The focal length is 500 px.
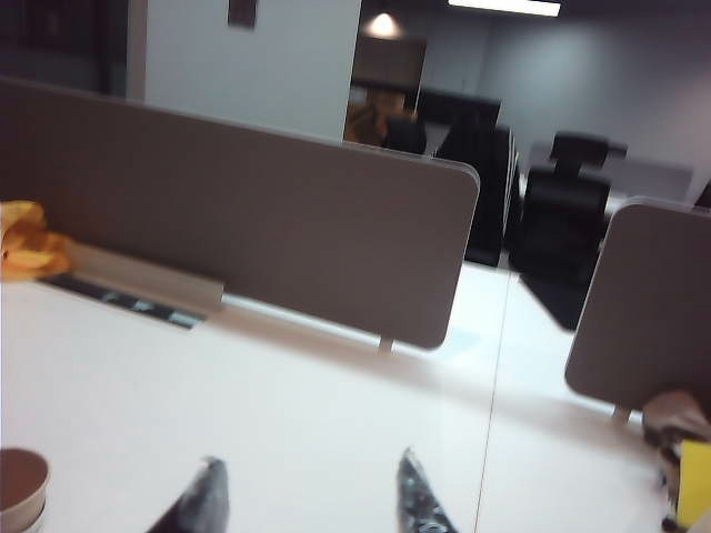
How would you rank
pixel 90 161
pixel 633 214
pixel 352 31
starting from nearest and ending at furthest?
1. pixel 633 214
2. pixel 90 161
3. pixel 352 31

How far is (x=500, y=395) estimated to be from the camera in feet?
2.77

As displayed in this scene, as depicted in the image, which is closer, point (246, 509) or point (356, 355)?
point (246, 509)

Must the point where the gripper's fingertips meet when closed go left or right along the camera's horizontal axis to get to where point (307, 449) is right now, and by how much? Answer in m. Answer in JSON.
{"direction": "left", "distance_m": 0.060}

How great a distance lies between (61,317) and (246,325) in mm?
302

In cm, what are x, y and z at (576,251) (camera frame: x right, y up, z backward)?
(121.8, 7.7, -288.4)

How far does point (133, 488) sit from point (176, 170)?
1.964 ft

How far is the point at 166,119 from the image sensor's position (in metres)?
0.93

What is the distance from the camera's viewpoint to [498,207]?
2777 millimetres

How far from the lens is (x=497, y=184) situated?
9.170 ft

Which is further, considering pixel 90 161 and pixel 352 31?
pixel 352 31

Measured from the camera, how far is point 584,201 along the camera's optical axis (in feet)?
9.38

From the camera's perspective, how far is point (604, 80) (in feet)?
15.35

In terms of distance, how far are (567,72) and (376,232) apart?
15.561 ft

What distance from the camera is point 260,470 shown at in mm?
587

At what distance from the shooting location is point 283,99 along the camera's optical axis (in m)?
2.59

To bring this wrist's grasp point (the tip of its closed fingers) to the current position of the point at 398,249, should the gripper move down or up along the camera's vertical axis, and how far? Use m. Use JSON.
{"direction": "up", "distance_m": 0.064}

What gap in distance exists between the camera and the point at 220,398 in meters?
0.71

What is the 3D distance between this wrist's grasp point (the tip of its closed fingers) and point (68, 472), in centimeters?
56.4

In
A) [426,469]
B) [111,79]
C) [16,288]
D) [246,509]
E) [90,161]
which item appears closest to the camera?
[246,509]

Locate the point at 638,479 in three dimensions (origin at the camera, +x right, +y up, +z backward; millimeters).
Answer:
(376, -292, -690)

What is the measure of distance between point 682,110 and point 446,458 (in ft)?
15.76

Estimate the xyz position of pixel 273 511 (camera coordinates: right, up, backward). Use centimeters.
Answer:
(-9.2, -25.8, -53.2)

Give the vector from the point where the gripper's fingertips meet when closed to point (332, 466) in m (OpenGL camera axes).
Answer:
(-0.026, -0.207, -0.516)

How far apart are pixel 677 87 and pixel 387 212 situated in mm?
4636

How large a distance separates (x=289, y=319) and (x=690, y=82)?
4.73m

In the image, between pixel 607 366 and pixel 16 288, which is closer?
pixel 607 366
